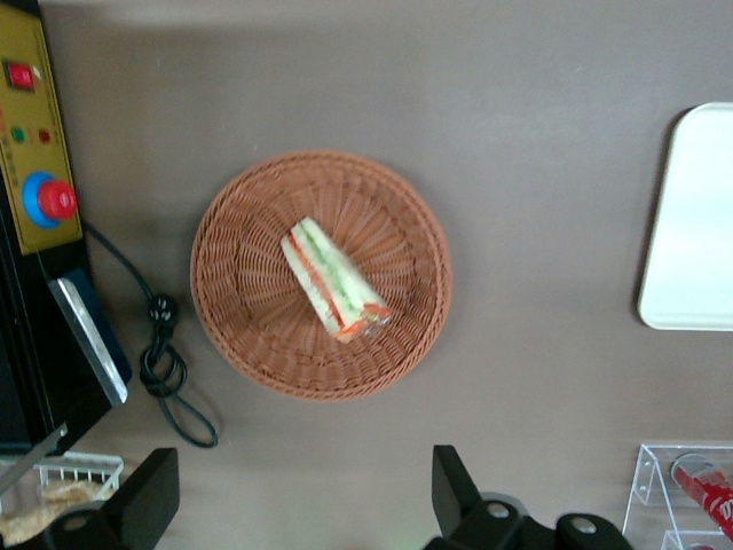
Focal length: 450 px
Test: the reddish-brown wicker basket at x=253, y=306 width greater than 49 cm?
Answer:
No.
